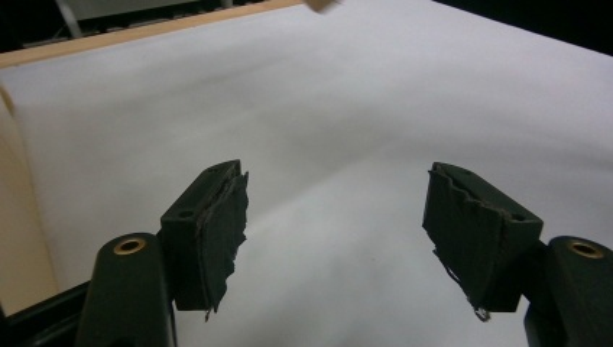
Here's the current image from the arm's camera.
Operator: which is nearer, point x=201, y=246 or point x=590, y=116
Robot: Point x=201, y=246.
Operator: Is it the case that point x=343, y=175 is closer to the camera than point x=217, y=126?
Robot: Yes.
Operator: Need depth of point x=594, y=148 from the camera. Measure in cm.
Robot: 27.7 cm.
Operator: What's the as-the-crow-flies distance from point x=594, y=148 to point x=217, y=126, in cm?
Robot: 33.4 cm.
